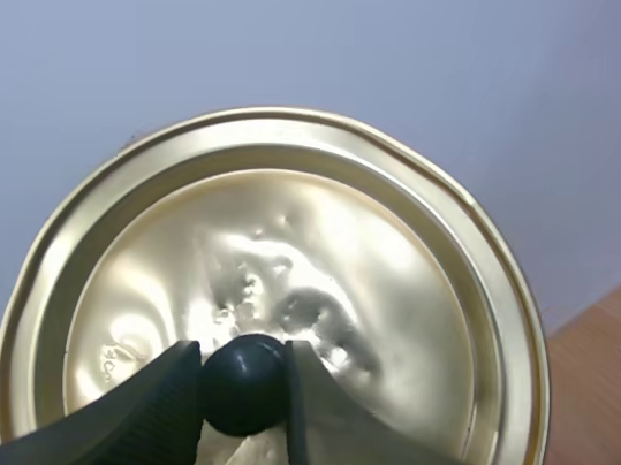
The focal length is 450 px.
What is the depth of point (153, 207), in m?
0.152
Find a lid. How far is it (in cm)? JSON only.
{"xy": [285, 225], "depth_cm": 14.7}
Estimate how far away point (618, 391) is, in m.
0.449
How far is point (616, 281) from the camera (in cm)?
51.7
